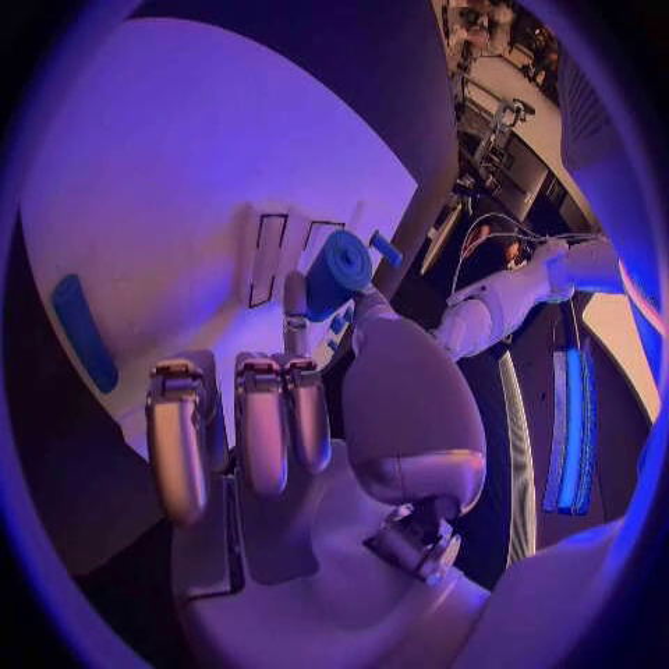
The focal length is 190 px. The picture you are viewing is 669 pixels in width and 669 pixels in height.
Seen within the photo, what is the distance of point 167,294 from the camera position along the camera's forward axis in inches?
3.08

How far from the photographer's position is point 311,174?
108mm

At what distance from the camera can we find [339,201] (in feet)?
0.47

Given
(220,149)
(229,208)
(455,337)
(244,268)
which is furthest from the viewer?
(455,337)

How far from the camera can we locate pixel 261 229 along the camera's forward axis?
92 millimetres

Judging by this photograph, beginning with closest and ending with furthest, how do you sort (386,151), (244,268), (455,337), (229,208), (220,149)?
(220,149) → (229,208) → (244,268) → (386,151) → (455,337)

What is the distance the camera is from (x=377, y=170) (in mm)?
153

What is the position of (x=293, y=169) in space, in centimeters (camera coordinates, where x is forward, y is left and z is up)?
(9.6, 2.2, 8.0)

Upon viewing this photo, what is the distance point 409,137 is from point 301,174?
15.3cm

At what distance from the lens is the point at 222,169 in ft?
0.22

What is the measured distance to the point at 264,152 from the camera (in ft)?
0.25

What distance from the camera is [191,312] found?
0.318 ft

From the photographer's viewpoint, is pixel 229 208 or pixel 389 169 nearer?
pixel 229 208

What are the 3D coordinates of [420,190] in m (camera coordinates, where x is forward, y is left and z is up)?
(0.272, -0.162, 0.206)

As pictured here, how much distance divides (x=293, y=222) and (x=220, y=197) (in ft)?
0.14

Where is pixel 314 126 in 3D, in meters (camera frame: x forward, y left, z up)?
(0.085, 0.009, 0.100)

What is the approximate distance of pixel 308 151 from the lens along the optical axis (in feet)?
0.31

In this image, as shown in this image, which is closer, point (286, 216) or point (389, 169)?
point (286, 216)

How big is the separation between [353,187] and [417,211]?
0.26 m

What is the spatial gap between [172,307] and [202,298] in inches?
0.78

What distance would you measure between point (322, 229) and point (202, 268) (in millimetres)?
80

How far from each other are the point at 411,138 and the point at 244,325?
9.58 inches
